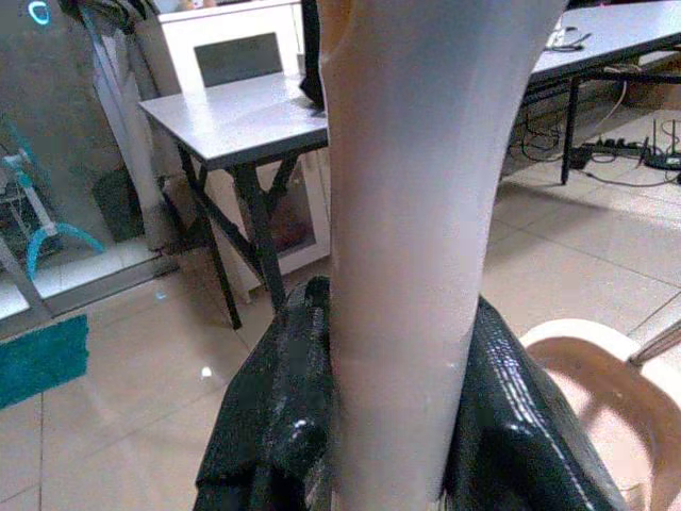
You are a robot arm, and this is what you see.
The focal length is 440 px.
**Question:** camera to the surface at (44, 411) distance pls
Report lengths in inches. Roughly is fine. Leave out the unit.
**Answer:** 41

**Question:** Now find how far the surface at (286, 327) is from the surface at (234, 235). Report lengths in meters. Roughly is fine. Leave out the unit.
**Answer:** 0.73

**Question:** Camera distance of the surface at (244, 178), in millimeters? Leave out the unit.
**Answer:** 571

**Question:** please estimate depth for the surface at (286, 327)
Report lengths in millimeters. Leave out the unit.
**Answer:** 65

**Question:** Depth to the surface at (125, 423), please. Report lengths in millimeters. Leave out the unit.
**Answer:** 969

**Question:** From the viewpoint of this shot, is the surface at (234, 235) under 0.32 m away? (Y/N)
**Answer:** N

